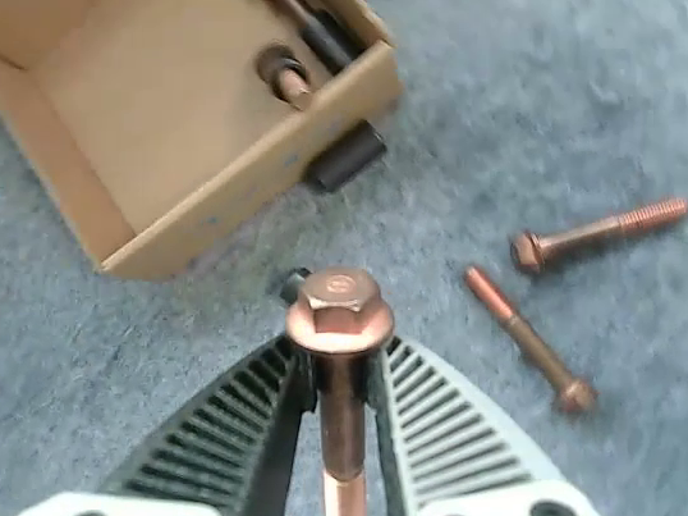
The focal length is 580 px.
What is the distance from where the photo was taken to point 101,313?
0.29m

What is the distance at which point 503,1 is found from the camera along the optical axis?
274 mm

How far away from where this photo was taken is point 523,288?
0.847 feet

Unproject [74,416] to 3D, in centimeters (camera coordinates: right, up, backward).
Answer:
(-13.4, -7.9, -28.8)

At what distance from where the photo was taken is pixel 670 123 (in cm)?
25.5

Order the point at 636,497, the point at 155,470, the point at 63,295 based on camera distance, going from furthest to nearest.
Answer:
the point at 63,295 → the point at 636,497 → the point at 155,470

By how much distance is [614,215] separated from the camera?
0.26 metres

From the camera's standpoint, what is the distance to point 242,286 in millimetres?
281

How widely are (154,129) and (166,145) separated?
11 mm

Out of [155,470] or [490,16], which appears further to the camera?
[490,16]

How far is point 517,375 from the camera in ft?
0.83

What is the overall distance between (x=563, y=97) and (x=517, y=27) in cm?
4.1

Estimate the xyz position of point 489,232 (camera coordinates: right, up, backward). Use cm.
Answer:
(6.7, 1.2, -26.4)

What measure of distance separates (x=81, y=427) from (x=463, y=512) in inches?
10.31

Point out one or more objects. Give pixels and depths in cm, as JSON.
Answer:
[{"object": "copper bolt", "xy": [339, 419], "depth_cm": 12.5}]

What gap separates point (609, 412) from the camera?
24.6 centimetres

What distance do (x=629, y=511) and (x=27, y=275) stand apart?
306mm

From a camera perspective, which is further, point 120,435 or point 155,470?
point 120,435
